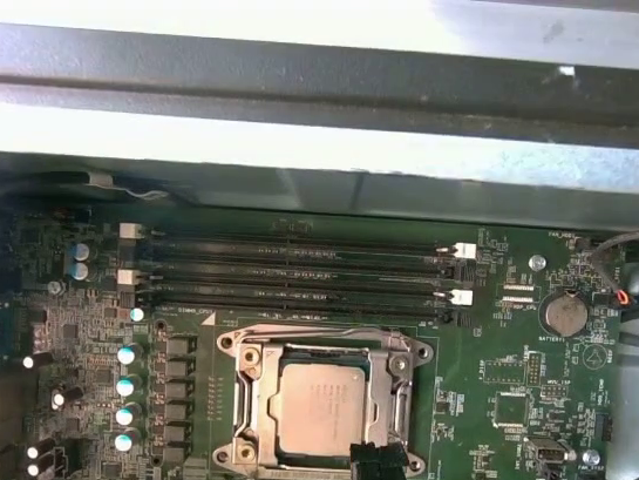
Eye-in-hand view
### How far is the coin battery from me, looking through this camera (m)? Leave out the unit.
0.223

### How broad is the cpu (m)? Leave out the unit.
0.045

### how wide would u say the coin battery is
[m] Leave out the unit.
0.023

